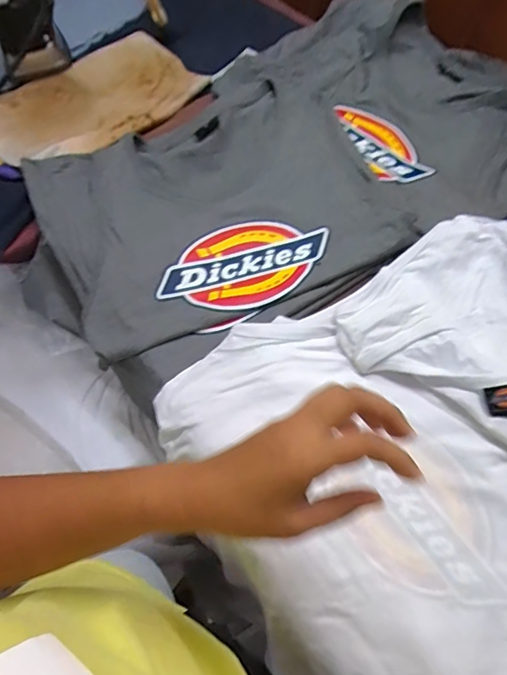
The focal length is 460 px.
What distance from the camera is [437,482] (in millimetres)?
467

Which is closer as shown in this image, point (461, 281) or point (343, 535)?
point (343, 535)

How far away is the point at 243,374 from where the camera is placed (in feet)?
1.706

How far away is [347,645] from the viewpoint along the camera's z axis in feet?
1.362

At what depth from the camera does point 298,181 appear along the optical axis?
26.98 inches

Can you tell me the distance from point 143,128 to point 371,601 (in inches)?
31.88

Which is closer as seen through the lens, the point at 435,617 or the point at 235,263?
the point at 435,617

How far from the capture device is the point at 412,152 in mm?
718

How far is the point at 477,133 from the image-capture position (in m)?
0.717

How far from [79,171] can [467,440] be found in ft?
2.297

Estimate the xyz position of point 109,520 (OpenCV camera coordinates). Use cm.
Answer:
(-8.9, 11.2, 28.3)

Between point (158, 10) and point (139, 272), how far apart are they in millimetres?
726

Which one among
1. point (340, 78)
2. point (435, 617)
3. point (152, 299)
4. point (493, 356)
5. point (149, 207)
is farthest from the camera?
point (340, 78)

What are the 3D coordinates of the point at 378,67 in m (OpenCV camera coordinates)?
(0.218, -0.470, 0.798)

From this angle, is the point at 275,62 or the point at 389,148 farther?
the point at 275,62

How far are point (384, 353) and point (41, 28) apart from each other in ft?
3.719

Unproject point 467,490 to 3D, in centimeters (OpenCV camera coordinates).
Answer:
(21.4, 15.3, 45.9)

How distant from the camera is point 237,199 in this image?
2.265 ft

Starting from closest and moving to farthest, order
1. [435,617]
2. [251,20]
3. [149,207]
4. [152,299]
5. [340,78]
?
[435,617] < [152,299] < [149,207] < [340,78] < [251,20]

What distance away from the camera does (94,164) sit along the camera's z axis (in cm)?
76.8

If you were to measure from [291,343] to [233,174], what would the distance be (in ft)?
1.059

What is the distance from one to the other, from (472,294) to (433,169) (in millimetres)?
260

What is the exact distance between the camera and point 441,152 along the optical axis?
711 millimetres
